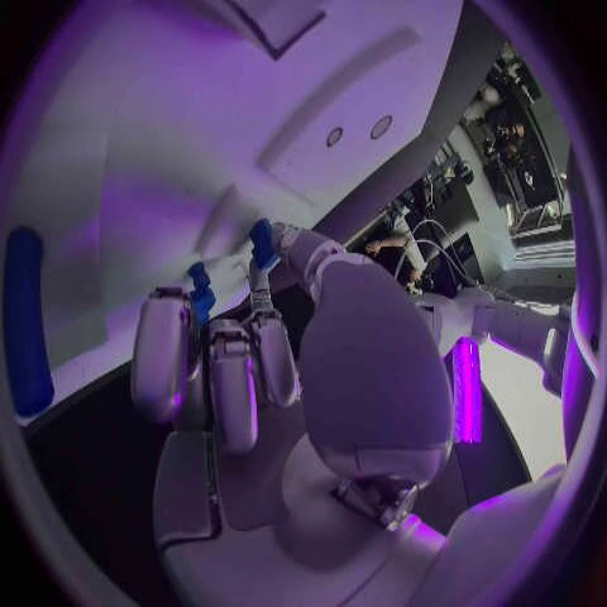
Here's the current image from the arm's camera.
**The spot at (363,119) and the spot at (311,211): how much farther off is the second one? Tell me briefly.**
Looks like 9.6 cm.

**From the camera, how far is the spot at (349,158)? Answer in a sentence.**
It's roughly 11.9 cm from the lens.

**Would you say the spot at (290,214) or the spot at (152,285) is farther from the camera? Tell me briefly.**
the spot at (290,214)

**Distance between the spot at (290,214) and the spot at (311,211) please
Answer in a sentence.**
The distance is about 3.9 cm.

